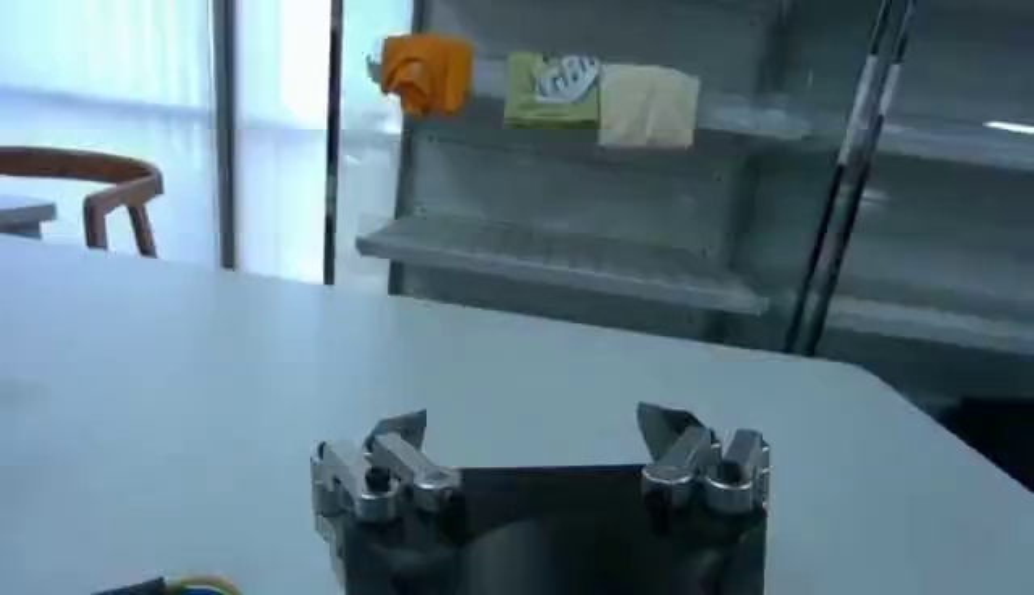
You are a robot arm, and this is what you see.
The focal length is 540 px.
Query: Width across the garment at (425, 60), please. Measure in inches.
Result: about 7.2 inches
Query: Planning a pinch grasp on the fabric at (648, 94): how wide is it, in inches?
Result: about 7.4 inches
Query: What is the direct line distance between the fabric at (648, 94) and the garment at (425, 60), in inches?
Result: about 17.7 inches
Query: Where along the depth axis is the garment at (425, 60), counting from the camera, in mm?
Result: about 1064 millimetres
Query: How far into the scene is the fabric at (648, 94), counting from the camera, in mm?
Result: about 1056 millimetres
